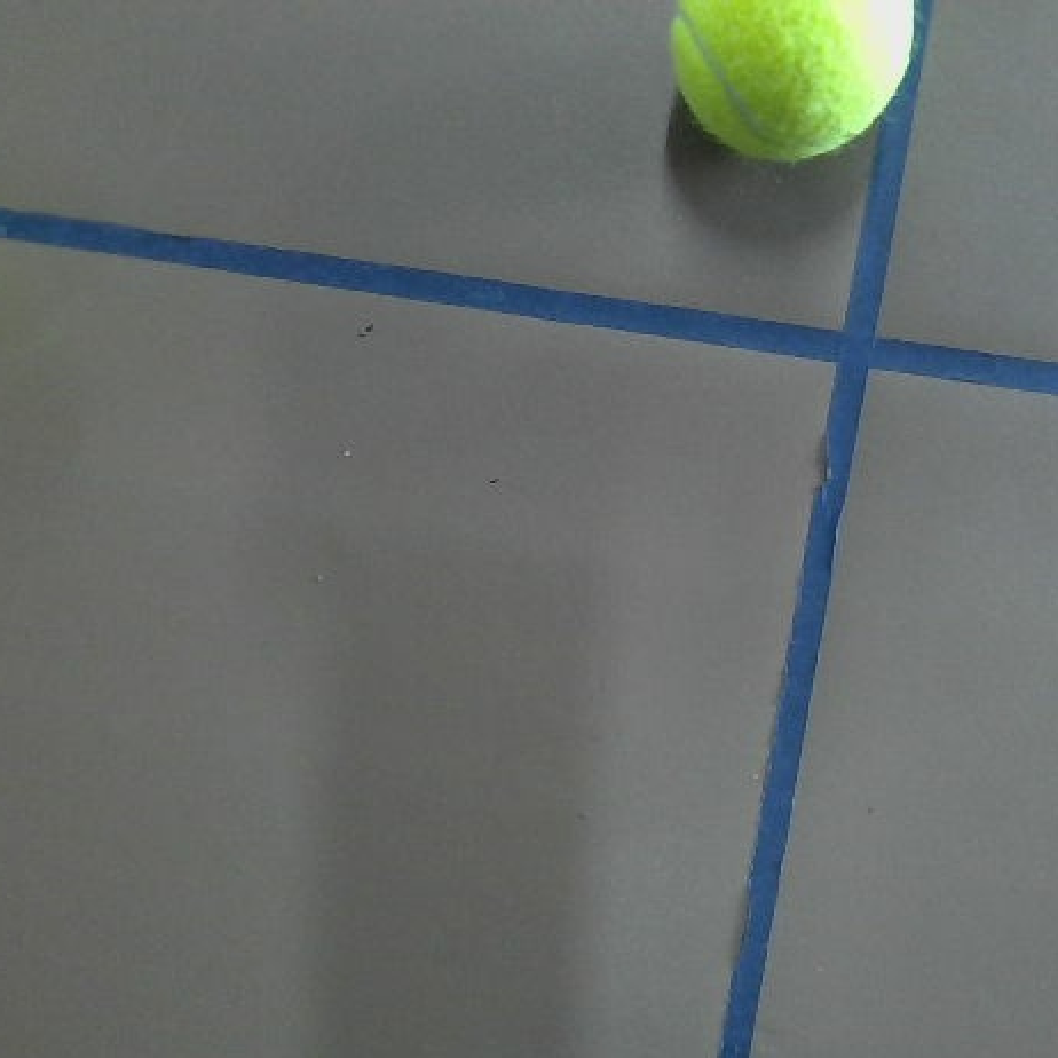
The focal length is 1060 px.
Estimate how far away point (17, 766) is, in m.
0.367
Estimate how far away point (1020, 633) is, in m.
0.341
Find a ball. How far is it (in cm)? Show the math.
Position in the image: (791, 72)
Endpoints: (676, 81), (901, 81)
Apparent span = 901 - 676 = 225 px
Actual span ≈ 6.2 cm
Distance = focal length × actual span / apparent span = 1060 × 6.2 / 225 = 29.2 cm
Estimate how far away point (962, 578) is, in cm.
34.1
